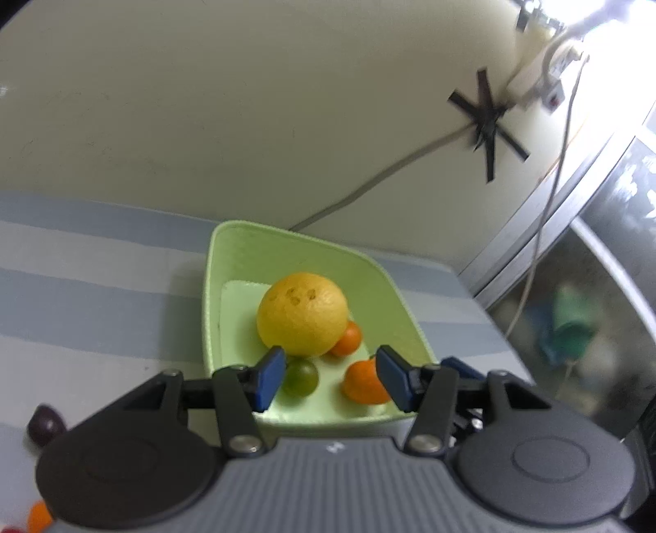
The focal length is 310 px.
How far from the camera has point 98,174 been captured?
225 mm

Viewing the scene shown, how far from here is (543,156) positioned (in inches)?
17.24

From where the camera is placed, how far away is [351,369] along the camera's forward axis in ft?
0.706

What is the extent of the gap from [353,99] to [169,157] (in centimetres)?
19.7

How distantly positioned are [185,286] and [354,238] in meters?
0.266

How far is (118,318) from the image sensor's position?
0.175 metres

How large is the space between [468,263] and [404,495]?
0.645 metres

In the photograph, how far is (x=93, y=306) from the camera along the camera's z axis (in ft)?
0.551

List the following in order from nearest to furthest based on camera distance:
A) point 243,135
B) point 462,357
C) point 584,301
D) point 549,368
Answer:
point 243,135 → point 462,357 → point 584,301 → point 549,368

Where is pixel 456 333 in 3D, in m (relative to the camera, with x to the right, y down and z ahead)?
(0.170, 0.071, 0.396)

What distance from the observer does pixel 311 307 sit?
19.6 centimetres

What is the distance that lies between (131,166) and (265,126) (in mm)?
142

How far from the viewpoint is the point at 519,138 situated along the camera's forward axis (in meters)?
0.386

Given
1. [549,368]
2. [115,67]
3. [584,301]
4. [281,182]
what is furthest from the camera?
[549,368]

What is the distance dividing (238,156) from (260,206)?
0.239 feet

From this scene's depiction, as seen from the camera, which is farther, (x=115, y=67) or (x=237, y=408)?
(x=115, y=67)

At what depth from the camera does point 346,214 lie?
39.9 cm

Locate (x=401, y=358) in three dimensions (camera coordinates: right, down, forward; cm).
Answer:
(2.9, 3.3, 12.7)

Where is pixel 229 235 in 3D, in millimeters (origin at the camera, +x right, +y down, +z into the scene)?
(-83, -37, 231)

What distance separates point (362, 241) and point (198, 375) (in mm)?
321

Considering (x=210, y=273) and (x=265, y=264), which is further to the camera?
(x=265, y=264)

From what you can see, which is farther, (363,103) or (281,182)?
(281,182)

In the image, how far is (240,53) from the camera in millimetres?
204
